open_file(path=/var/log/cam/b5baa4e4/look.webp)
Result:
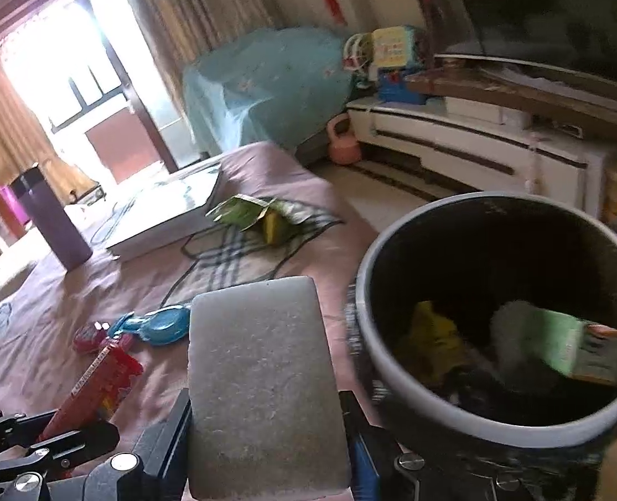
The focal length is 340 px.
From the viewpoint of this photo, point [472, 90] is 90.5 cm away.
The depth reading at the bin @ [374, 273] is 21.7 cm.
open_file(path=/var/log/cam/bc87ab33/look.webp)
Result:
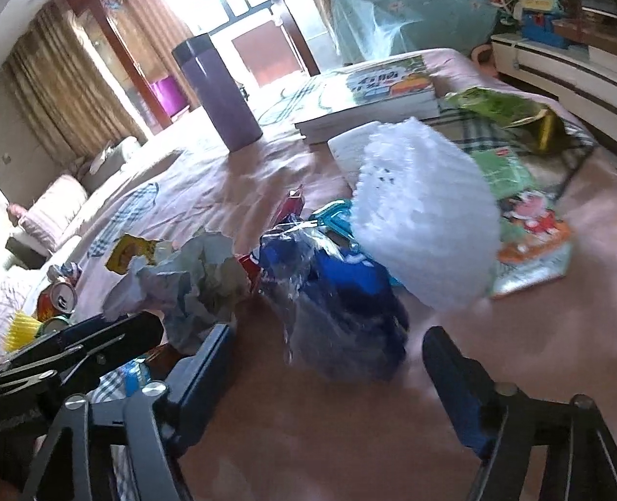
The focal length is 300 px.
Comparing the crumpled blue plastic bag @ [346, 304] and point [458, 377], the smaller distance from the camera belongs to point [458, 377].
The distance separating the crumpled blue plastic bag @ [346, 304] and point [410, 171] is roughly 5.5 cm.
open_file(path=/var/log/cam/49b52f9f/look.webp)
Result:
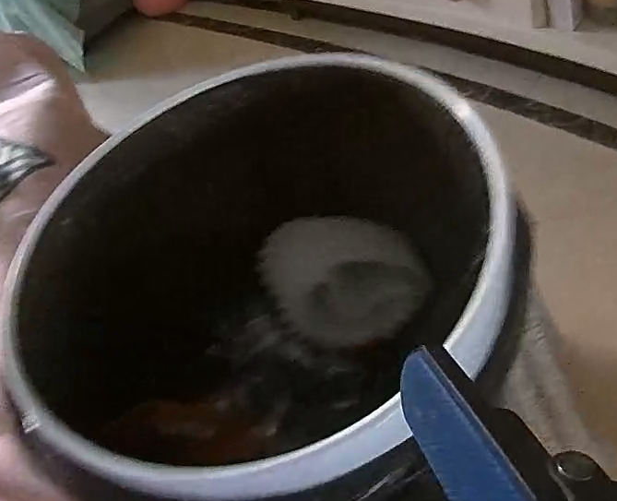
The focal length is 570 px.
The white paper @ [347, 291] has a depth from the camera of 27.4 cm.
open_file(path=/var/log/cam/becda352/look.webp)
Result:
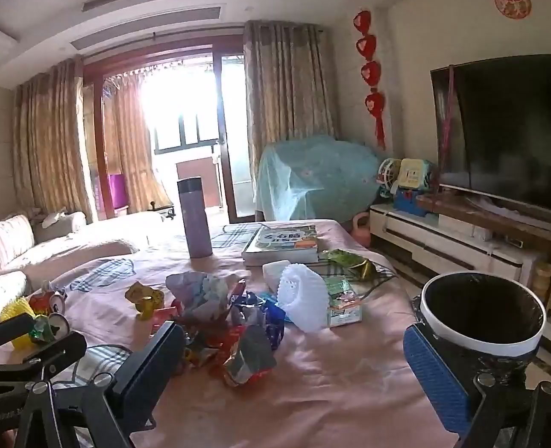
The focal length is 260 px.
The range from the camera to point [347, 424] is 17.6 cm.
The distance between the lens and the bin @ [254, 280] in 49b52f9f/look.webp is 31.0 cm.
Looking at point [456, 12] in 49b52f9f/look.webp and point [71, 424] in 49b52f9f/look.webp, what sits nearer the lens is point [71, 424] in 49b52f9f/look.webp.
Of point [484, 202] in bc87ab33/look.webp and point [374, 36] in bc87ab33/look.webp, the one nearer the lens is point [484, 202] in bc87ab33/look.webp.
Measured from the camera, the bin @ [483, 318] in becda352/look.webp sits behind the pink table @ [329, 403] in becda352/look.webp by 12.0 cm.
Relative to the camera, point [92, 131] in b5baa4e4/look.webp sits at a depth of 300.3 cm.
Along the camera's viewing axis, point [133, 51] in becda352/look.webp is 201.1 cm out.
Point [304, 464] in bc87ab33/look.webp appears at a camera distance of 11.4 cm.
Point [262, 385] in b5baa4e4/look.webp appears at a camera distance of 9.8 cm.
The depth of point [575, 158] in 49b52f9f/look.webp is 82.8 cm.
